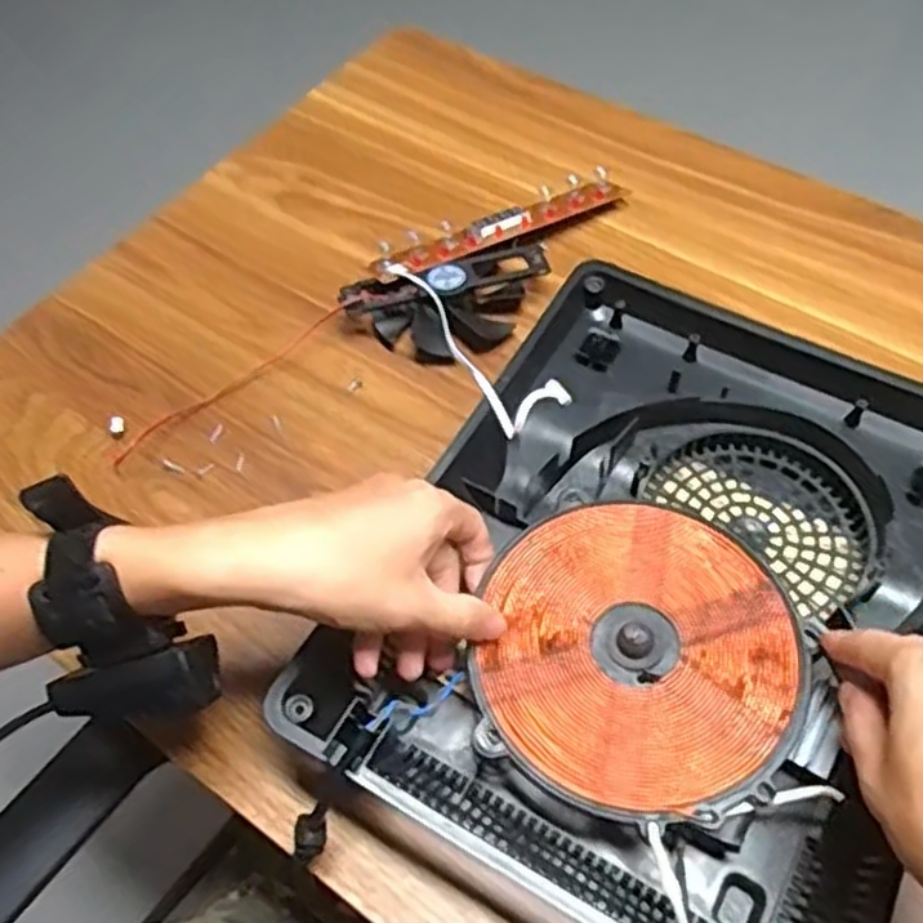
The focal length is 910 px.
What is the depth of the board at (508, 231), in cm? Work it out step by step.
Edges: (372, 274), (618, 185)
True size: about 18.7 cm
Size in pixels = sqrt((618 - 372)^2 + (274 - 185)^2) = 262 px
Depth = focal length * true size / size in pixels = 910 * 18.7 / 262 = 65.0 cm
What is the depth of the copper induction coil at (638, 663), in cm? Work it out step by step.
Edges: (468, 663), (807, 663)
True size: about 16.2 cm
Size in pixels = 807 - 468 = 339 px
Depth = focal length * true size / size in pixels = 910 * 16.2 / 339 = 43.5 cm
